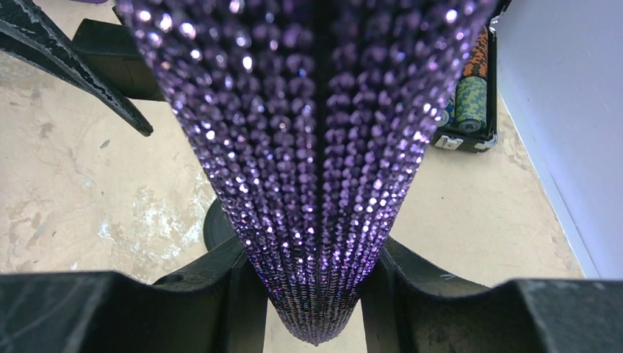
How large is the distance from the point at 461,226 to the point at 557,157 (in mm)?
181

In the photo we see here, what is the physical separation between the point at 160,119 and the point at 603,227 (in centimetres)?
58.6

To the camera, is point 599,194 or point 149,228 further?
point 599,194

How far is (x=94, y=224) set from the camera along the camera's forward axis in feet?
1.208

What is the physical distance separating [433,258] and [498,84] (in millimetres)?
303

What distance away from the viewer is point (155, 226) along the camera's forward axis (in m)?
0.374

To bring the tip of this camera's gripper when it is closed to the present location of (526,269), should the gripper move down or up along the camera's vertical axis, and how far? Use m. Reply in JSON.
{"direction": "down", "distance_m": 0.084}

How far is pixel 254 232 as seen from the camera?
0.235 feet

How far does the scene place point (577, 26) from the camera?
1.283 ft

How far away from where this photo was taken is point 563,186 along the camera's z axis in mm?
437

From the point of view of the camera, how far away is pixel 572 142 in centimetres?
41.9

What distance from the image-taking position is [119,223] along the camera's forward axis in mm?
371

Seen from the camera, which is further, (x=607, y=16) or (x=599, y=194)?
(x=599, y=194)

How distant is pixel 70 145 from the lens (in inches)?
15.66

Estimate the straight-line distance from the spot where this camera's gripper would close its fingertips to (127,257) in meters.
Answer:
0.307

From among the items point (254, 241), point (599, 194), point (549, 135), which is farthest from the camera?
point (549, 135)

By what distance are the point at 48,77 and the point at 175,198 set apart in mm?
256

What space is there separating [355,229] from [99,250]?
393mm

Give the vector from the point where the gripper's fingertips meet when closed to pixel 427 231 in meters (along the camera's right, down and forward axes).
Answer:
(0.139, 0.037, 0.251)

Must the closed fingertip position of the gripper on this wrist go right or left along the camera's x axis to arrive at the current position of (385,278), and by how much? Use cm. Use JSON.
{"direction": "right", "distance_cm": 2.0}

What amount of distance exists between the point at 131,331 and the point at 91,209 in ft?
1.391

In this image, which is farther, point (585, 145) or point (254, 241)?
point (585, 145)

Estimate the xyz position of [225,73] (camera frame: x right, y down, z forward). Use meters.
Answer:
(-0.013, -0.015, 0.044)

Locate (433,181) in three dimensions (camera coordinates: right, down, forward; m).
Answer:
(0.155, 0.001, 0.424)

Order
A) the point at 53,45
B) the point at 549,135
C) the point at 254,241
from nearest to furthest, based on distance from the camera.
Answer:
the point at 254,241
the point at 53,45
the point at 549,135

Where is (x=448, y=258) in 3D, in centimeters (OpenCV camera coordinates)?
(16.1, 9.5, 39.1)

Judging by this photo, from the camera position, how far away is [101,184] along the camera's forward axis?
15.16 inches
